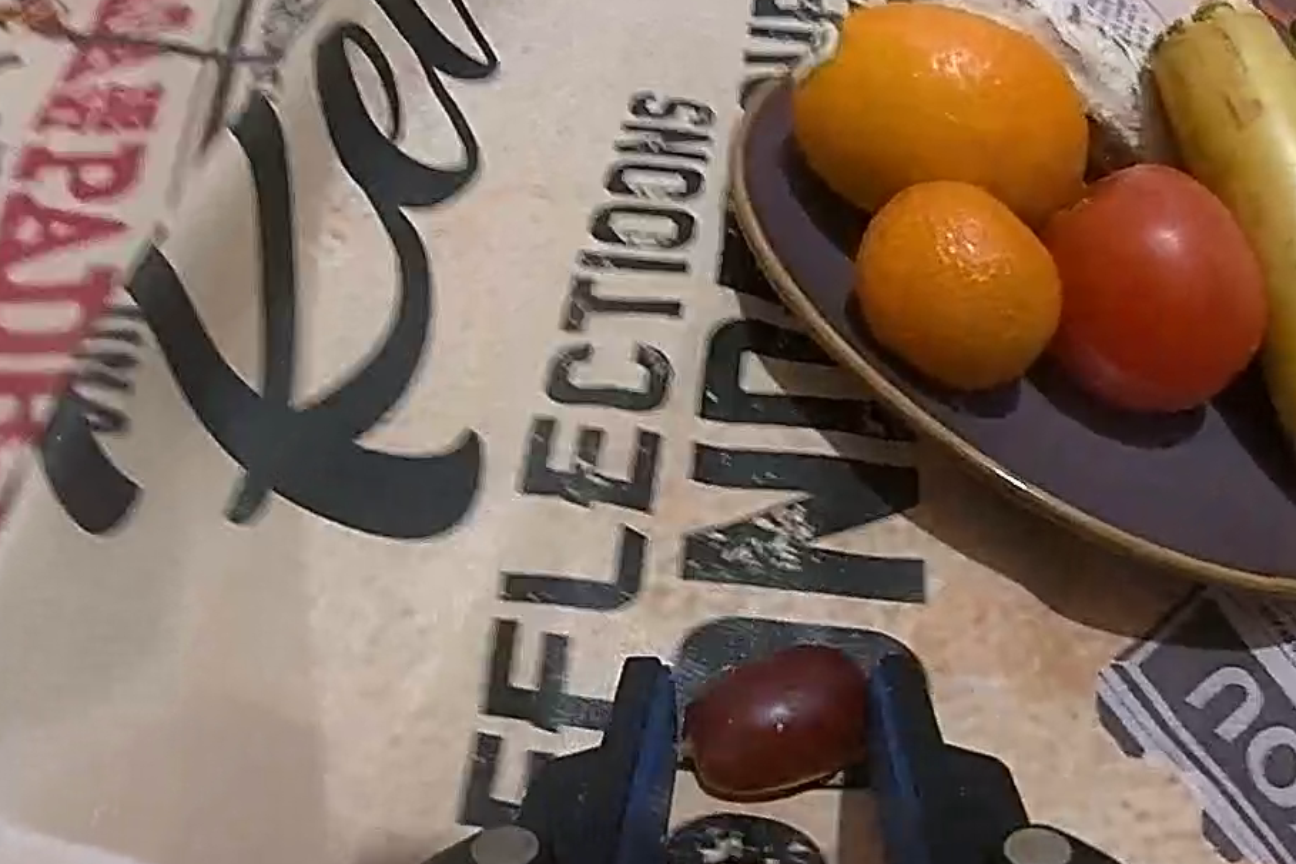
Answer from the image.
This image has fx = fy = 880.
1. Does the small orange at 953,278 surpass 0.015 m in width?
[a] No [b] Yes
b
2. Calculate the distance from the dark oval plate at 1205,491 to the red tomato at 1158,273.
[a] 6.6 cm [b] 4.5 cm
b
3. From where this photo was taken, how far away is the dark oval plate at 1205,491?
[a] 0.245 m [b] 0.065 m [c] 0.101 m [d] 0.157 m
d
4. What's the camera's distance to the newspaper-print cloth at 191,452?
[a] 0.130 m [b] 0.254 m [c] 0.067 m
a
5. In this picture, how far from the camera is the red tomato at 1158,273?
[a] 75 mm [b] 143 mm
b
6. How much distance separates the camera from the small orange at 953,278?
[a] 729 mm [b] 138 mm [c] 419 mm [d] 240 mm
b
